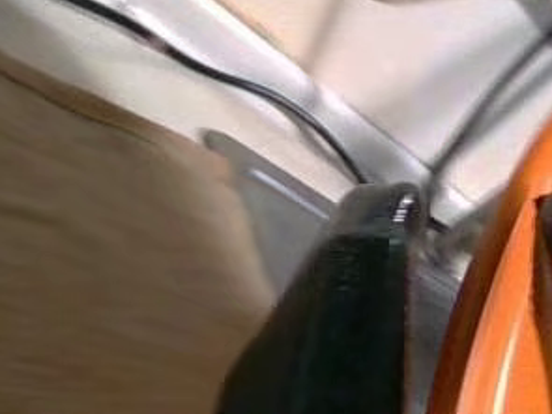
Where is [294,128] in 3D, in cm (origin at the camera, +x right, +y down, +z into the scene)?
(1.3, -5.3, 51.4)

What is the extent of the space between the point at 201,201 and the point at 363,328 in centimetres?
29.9

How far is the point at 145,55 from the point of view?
420mm

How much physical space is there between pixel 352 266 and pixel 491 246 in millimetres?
34

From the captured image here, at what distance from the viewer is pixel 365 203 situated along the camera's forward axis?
0.093 meters

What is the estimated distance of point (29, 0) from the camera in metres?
0.361

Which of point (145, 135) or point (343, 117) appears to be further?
point (343, 117)

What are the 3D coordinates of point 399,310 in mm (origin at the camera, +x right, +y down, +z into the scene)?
(12, 10, 71)

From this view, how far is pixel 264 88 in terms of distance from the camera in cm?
48.9

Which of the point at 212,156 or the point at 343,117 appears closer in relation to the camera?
the point at 212,156

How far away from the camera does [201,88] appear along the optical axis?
0.447 meters

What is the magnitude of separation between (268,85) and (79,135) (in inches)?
7.62

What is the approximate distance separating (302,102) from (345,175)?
6.5 cm

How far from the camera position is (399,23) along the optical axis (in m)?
0.491

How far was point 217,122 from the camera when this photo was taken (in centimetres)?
43.7

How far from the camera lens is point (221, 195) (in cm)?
38.2

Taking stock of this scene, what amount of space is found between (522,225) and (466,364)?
2.1cm

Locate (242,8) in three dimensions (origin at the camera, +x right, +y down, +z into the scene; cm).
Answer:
(-2.0, -12.0, 45.9)

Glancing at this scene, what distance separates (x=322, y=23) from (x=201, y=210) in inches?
7.12

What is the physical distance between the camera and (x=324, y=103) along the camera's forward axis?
0.522 metres
